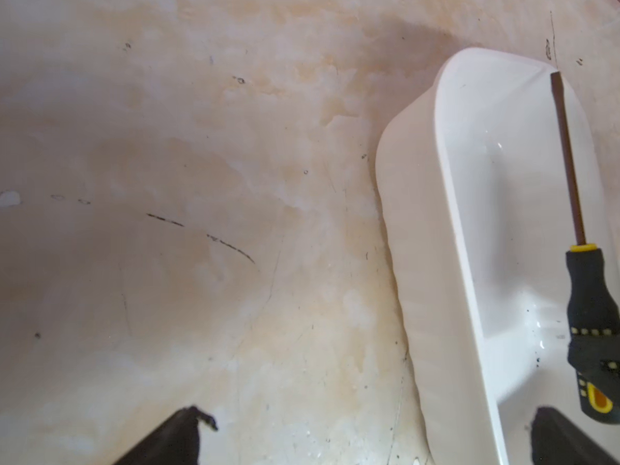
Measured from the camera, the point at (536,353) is 10.2 inches away.
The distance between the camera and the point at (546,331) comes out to 10.0 inches.
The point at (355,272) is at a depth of 7.6 inches.
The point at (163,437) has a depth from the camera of 3.5 inches.
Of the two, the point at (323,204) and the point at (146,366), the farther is the point at (323,204).
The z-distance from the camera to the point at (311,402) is 6.8 inches.
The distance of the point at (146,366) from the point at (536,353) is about 10.8 inches.
